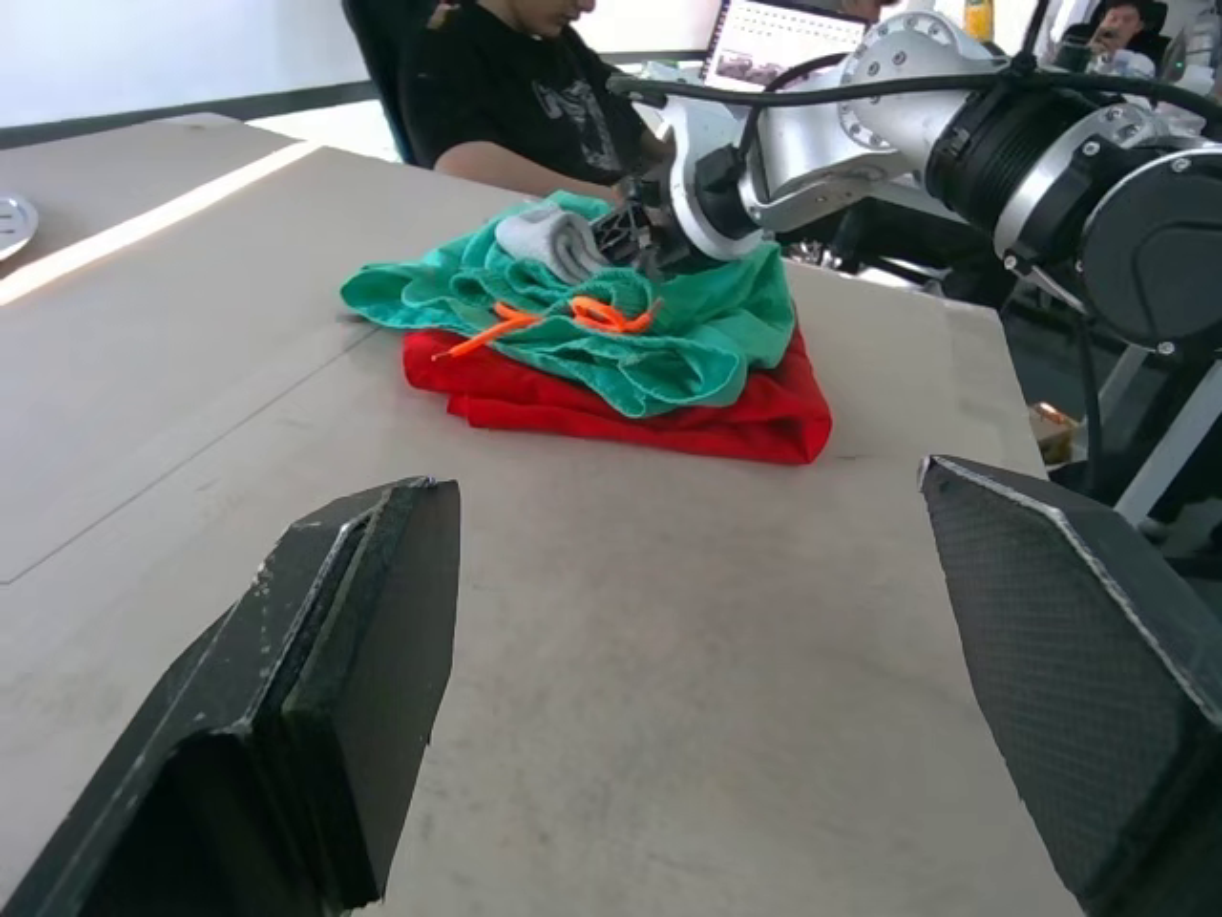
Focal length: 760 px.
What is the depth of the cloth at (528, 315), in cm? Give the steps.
Actual span ≈ 25.0 cm
Endpoints: (343, 299), (788, 339)
Span in pixels = √((788 − 343)² + (339 − 299)²) = 447 px
Distance = focal length × actual span ÷ span in pixels = 760 × 25.0 ÷ 447 = 42.5 cm
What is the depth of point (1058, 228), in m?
0.279
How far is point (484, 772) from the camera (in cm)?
21.8
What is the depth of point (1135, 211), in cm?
26.0
